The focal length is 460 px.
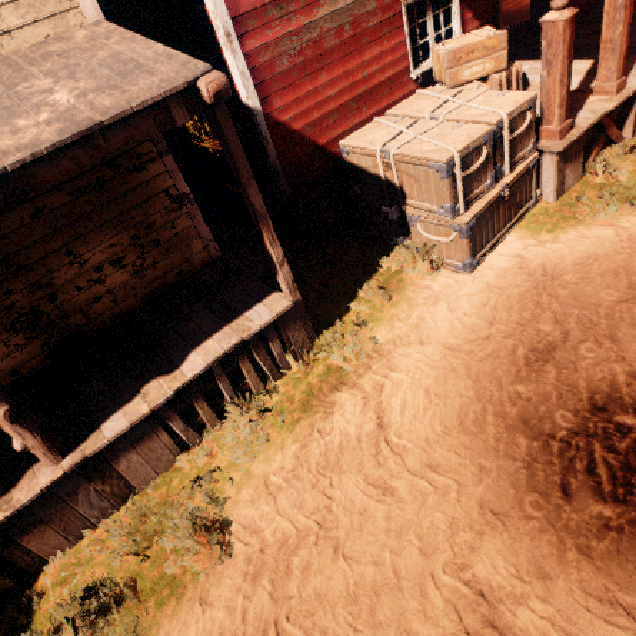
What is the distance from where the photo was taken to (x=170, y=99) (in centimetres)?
375

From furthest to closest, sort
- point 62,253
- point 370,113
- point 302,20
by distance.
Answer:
point 370,113
point 302,20
point 62,253

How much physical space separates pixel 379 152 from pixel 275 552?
5.10 m

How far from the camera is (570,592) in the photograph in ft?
11.9

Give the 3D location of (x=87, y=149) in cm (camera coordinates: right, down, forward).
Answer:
(-182, -134, 355)

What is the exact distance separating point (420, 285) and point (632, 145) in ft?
15.9

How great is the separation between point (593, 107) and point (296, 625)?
816cm

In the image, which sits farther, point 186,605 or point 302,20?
point 302,20

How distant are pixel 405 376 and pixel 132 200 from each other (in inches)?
163

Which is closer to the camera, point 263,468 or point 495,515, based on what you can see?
point 495,515

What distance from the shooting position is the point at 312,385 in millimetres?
5914

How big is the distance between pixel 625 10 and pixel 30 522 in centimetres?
1010

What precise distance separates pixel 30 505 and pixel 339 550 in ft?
10.2

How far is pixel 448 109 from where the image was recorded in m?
6.58

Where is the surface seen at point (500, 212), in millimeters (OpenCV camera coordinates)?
(2694, -1571, 6711)

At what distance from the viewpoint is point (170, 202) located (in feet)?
20.4

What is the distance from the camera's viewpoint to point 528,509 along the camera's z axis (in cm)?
415

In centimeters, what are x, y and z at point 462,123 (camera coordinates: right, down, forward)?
(197, -267, 617)

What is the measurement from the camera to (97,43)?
4.41m

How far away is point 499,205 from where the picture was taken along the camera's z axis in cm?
661

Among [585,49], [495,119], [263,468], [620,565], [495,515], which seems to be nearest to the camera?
[620,565]

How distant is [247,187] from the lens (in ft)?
15.7
